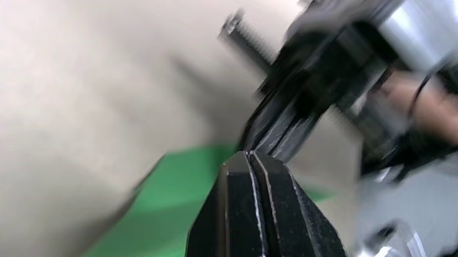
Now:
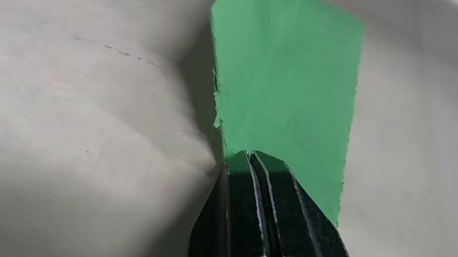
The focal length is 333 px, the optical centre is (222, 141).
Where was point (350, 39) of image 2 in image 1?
hidden
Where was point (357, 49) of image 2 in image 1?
hidden
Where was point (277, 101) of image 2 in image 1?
hidden
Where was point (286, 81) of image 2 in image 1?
hidden
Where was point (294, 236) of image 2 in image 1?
on the gripper
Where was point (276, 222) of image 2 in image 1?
on the gripper
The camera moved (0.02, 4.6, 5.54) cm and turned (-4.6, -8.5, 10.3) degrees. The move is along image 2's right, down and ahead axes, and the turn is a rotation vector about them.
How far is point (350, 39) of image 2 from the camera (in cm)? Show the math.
Same point in image 1: hidden, so can't triangulate
Depth ≈ 15.5 cm
